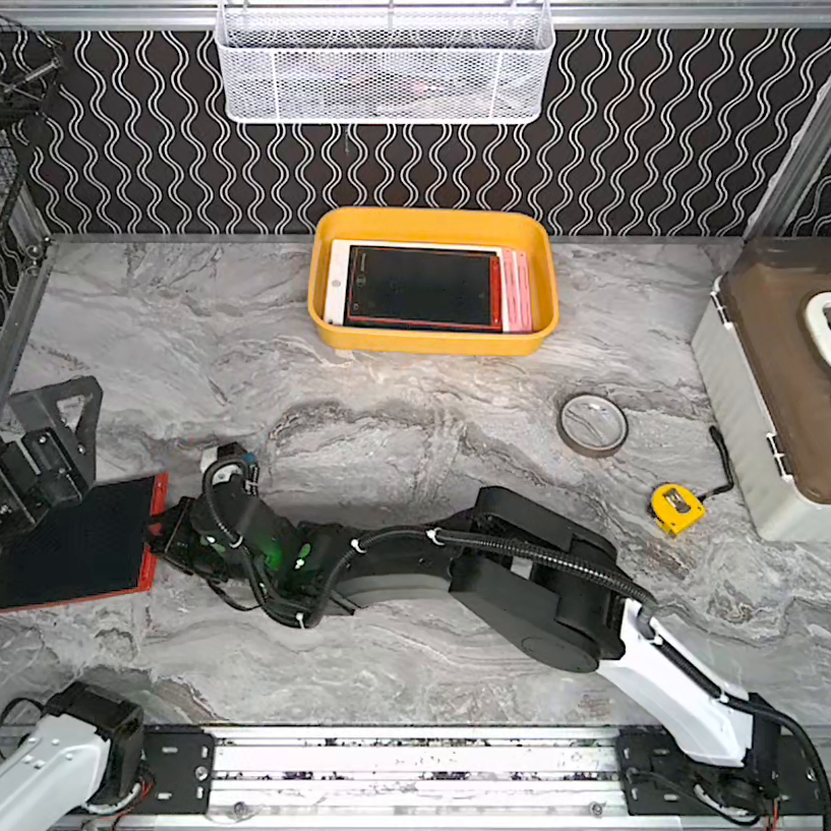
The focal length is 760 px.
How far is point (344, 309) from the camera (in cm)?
110.4
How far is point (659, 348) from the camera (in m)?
1.097
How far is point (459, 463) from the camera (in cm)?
97.9
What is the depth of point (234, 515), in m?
0.707
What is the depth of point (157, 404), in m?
1.027
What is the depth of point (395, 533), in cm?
64.1
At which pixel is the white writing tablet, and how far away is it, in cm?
(340, 252), 118.0 cm
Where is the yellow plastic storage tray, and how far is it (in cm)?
(531, 233), 115.2 cm
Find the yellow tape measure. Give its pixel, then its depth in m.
(677, 512), 0.915 m
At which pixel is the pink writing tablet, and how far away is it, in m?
(518, 299), 1.125 m
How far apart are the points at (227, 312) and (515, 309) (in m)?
0.427
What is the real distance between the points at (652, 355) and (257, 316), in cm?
57.7
